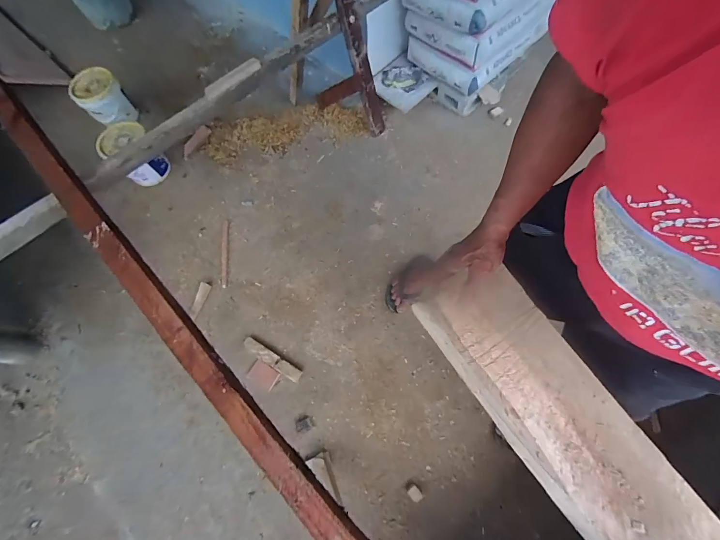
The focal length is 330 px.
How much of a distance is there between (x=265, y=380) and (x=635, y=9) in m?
1.198

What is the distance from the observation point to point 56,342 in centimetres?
124.2

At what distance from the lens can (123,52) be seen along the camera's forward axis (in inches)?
67.87

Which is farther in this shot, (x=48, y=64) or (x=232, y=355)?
(x=48, y=64)

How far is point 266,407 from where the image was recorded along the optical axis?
1.100m

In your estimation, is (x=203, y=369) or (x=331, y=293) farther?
(x=331, y=293)

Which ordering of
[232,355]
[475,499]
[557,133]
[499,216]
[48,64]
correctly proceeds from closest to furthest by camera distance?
[557,133], [499,216], [475,499], [232,355], [48,64]

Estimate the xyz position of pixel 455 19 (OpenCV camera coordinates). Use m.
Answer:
(0.337, -0.889, 1.168)

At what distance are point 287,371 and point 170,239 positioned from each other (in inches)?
29.60

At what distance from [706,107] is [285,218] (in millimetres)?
1328

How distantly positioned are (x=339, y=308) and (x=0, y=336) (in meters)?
1.166

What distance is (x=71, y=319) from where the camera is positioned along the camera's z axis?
48.94 inches

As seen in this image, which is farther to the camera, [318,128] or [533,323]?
[318,128]

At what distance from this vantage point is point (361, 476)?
40.96 inches

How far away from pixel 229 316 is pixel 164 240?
441 millimetres

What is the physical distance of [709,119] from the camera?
15.3 centimetres

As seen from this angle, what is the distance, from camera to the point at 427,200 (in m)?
1.355

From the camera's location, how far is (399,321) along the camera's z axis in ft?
3.938

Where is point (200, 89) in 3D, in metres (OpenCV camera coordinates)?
(-0.864, -0.974, 1.780)

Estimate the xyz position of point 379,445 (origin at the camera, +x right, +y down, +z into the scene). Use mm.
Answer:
(62, 571, 1069)

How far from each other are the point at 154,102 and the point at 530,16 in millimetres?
1734

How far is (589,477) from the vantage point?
0.455 metres

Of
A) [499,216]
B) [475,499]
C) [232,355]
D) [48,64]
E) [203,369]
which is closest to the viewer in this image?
[499,216]
